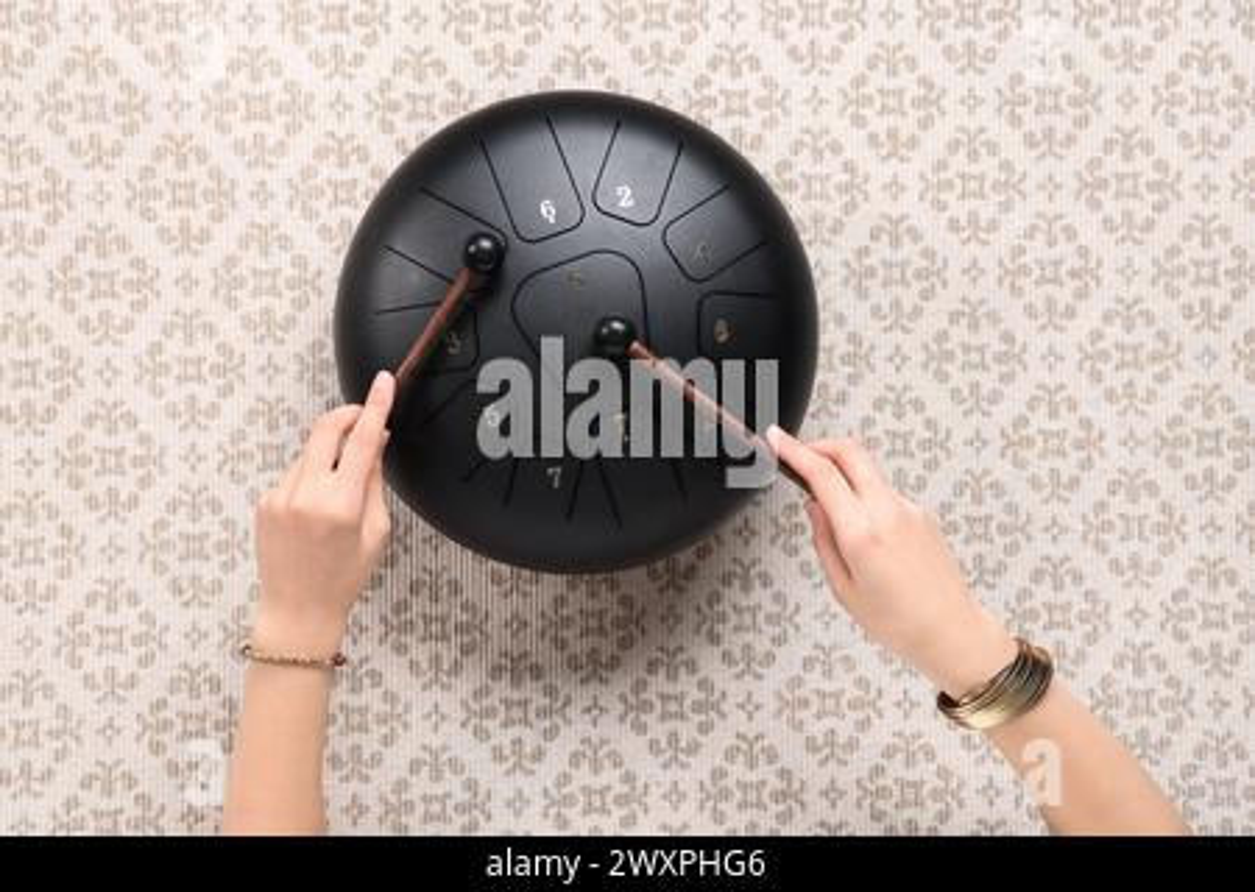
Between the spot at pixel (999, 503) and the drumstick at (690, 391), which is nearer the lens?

The drumstick at (690, 391) is closer.

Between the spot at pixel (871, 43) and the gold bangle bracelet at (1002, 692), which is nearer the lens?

The gold bangle bracelet at (1002, 692) is closer.

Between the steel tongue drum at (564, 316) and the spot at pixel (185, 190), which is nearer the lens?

The steel tongue drum at (564, 316) is closer.

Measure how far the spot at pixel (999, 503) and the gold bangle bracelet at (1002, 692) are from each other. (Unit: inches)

roughly 11.9 inches

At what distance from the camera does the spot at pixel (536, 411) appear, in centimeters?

111.2 centimeters or so.

